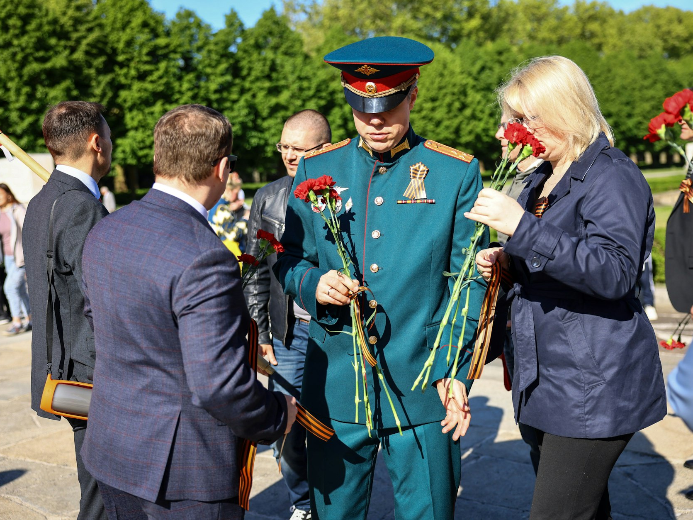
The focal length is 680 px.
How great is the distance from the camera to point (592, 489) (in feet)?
7.86

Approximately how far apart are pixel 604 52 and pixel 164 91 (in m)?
46.8

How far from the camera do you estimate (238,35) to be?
3741 centimetres

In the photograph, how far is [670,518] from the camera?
3.72m

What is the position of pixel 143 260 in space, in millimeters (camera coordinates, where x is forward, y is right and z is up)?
(2012, -602, -2)

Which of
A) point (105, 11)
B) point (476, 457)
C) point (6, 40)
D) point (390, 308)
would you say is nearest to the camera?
point (390, 308)

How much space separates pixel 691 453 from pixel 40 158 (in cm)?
1083

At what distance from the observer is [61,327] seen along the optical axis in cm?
305

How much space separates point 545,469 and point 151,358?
1437 mm

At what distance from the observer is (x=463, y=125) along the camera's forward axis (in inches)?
1772

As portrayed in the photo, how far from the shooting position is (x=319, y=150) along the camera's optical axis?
9.82ft

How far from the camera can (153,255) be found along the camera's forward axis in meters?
2.00

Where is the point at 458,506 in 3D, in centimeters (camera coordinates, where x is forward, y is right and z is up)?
(402, 67, -147)

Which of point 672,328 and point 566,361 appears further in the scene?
point 672,328

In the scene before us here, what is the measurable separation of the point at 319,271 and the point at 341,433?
0.65 metres

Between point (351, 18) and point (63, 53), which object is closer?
point (63, 53)

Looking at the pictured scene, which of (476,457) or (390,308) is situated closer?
(390,308)

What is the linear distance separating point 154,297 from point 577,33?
6764cm

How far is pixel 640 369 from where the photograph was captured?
7.81 ft

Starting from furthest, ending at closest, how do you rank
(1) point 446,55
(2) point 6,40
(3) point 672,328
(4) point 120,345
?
(1) point 446,55 > (2) point 6,40 > (3) point 672,328 > (4) point 120,345

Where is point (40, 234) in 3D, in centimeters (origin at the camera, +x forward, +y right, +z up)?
(305, -137, 12)

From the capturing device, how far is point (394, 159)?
9.15 ft

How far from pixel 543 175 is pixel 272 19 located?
3865 centimetres
